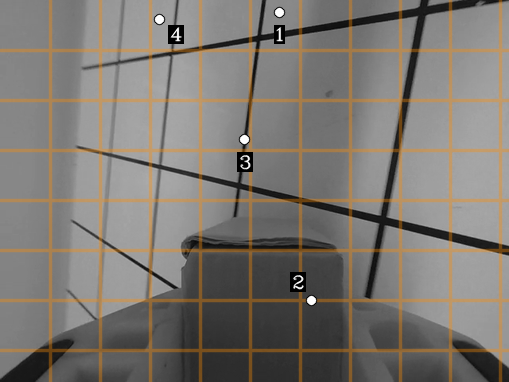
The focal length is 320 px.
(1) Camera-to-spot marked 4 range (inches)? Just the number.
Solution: 11.3
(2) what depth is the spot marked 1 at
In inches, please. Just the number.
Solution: 7.8
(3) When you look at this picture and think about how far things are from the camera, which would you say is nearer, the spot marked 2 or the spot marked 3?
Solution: spot marked 2
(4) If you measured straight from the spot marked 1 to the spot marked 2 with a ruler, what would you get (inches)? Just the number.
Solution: 7.4
